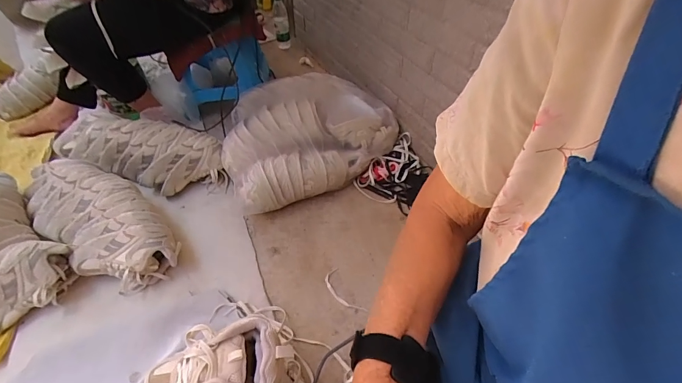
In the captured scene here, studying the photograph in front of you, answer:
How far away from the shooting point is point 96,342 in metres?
0.74

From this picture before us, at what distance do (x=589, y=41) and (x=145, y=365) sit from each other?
0.85 metres

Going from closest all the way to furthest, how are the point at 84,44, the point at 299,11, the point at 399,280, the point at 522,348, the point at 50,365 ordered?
the point at 522,348 → the point at 399,280 → the point at 50,365 → the point at 84,44 → the point at 299,11

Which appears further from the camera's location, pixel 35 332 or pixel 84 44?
pixel 84 44

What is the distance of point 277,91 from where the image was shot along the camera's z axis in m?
1.20

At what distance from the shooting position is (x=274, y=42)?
1.70 m

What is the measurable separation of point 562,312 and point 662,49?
0.479 feet

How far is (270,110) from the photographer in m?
1.06

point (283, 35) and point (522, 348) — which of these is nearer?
point (522, 348)

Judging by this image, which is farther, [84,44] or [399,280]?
[84,44]

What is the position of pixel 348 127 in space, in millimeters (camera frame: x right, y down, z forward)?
(21, -195, 1068)

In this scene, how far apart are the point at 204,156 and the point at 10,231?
18.78 inches

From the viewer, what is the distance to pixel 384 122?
1107 mm

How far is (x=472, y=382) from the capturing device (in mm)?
310

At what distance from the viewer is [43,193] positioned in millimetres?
927

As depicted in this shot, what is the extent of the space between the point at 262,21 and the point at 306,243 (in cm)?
151.2

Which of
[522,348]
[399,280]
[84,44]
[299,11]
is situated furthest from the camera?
[299,11]

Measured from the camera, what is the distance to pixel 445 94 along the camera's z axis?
0.89 m

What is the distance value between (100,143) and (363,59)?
0.86 meters

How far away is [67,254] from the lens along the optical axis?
2.675 feet

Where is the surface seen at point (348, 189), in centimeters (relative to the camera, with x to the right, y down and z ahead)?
(2.3, -0.5, 104.6)

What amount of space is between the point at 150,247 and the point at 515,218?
758 mm

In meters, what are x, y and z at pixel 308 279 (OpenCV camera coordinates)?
(-0.077, 0.211, 0.844)
